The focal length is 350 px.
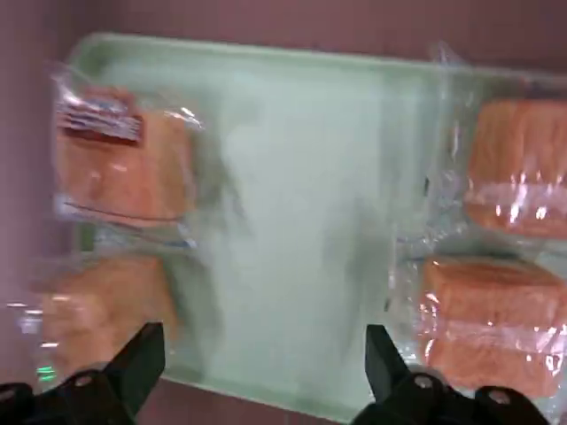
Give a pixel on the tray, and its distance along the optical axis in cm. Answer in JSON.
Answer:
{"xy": [292, 222], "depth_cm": 25.1}

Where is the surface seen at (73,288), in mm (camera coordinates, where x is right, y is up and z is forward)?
(-138, -46, 222)

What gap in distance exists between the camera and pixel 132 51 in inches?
9.64

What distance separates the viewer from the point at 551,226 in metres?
0.186

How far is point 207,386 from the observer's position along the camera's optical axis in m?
0.298

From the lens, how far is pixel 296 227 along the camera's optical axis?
25.1 centimetres

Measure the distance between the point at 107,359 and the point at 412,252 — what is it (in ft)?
0.714

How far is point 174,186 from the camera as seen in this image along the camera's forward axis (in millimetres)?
229

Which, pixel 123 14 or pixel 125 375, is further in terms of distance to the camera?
pixel 123 14

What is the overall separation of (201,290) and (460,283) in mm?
188

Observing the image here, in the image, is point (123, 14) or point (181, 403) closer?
point (123, 14)

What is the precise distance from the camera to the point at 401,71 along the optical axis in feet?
0.707

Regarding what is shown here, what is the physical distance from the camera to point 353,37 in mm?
217

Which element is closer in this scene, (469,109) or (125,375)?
(125,375)

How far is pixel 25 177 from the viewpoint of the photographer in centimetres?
28.7

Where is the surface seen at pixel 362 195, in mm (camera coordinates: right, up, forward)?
(53, 15, 237)

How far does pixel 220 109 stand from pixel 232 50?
0.039 m

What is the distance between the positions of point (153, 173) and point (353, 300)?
0.165 metres
